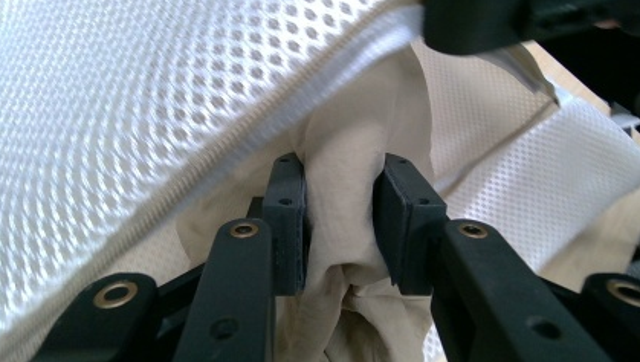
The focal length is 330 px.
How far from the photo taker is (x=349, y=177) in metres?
0.091

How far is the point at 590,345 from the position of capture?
0.150 feet

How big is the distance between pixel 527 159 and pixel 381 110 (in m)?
0.160

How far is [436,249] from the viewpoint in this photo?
0.078 m

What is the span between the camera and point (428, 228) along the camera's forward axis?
7.9cm

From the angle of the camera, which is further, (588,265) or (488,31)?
(588,265)

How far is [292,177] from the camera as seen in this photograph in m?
0.094

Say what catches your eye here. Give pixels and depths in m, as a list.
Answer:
- beige cloth (342, 187): 0.090 m

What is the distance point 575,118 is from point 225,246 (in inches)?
9.60

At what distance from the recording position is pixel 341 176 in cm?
9.1

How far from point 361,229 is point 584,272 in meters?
0.230

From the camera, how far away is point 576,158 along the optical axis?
214 millimetres

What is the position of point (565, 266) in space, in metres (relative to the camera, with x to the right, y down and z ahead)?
(0.171, 0.060, 0.229)

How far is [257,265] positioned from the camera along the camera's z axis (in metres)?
0.062

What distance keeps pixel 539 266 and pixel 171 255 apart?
213 millimetres

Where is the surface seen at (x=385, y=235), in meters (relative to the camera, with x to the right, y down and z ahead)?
(0.017, 0.015, 0.088)

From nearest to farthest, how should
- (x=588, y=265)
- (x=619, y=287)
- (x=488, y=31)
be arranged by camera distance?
1. (x=619, y=287)
2. (x=488, y=31)
3. (x=588, y=265)

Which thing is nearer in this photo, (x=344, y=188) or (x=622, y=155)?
(x=344, y=188)
